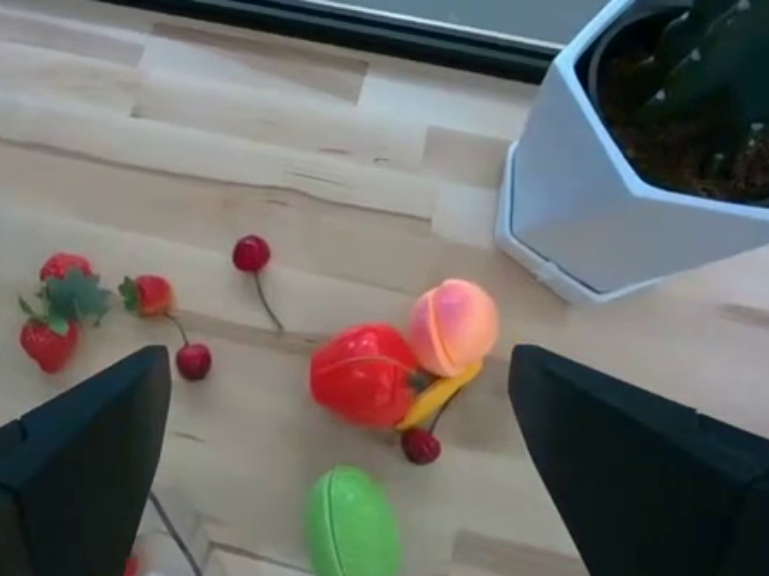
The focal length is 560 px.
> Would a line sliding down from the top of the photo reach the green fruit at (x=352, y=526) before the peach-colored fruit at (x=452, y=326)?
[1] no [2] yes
1
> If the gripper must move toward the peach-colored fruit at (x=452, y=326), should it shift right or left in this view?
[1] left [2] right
2
